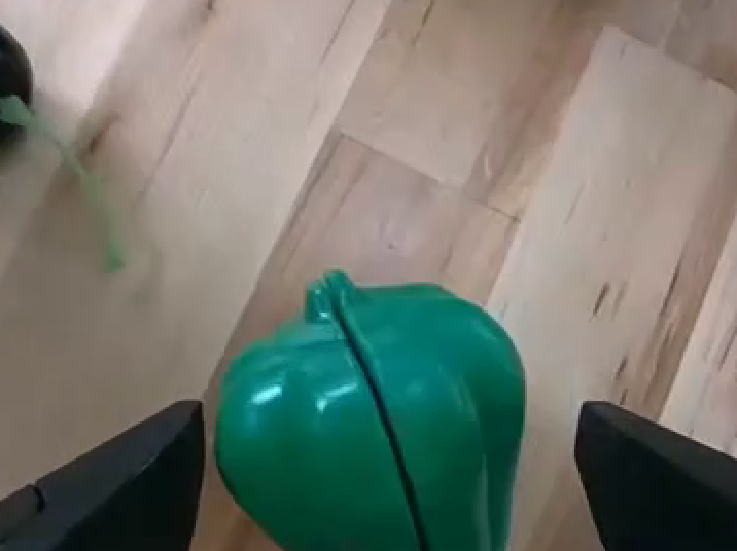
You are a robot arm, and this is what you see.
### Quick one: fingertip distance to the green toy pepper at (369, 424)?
0.024 meters

